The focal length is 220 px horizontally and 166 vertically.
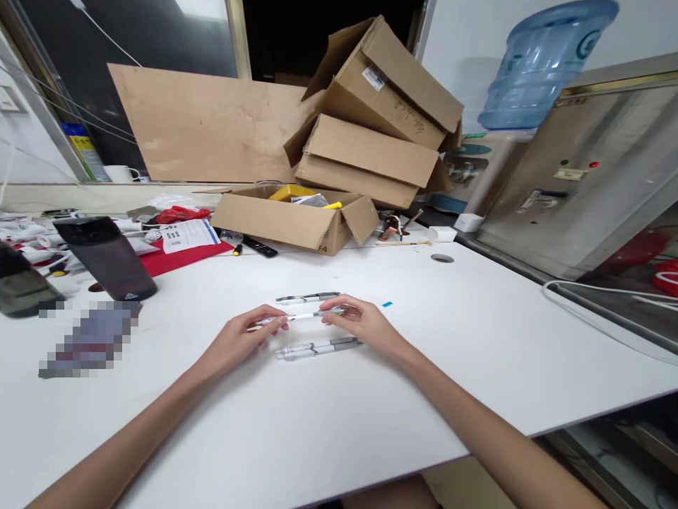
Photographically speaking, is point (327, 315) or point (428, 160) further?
point (428, 160)

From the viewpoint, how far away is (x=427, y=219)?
108.9 cm

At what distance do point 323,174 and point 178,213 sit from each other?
561mm

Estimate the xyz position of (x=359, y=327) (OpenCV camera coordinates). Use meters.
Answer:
(0.029, 0.141, 0.327)

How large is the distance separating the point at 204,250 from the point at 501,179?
1101 mm

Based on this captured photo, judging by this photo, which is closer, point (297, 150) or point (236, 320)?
point (236, 320)

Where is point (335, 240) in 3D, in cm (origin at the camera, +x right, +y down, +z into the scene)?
(-1.1, -5.3, 65.3)

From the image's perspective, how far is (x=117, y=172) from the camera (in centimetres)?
91.4

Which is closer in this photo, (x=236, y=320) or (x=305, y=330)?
(x=236, y=320)

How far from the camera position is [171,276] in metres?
0.539

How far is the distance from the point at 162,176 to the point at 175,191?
104 millimetres

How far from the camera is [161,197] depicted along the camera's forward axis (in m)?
0.867

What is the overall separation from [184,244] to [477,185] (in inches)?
44.69

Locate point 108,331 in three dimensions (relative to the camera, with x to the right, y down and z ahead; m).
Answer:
(-0.414, 0.182, 0.381)

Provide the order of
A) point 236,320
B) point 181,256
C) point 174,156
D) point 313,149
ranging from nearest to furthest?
point 236,320
point 181,256
point 313,149
point 174,156

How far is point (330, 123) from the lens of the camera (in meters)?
0.713

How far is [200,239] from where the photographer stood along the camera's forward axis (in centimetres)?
68.8

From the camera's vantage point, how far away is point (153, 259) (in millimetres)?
598

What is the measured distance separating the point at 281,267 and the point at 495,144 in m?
0.977

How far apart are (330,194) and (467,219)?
0.535 meters

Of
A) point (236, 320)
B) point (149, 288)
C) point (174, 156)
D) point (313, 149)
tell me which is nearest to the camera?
point (236, 320)

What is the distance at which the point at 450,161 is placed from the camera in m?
0.985

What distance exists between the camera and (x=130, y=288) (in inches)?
16.77
